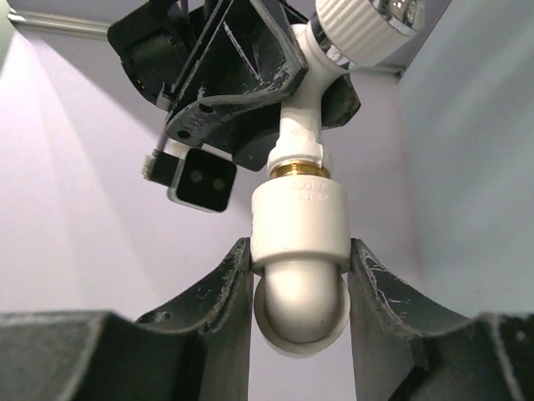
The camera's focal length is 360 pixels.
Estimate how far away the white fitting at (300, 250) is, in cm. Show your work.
Physical size ≈ 6.1 cm
Endpoints: (300, 175), (300, 355)
Size in the image = 355 - 175 = 180 px
Depth = focal length · physical size / size in the image = 360 · 6.1 / 180 = 12.2 cm
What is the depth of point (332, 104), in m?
0.162
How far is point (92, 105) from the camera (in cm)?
82.8
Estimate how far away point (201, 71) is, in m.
0.200
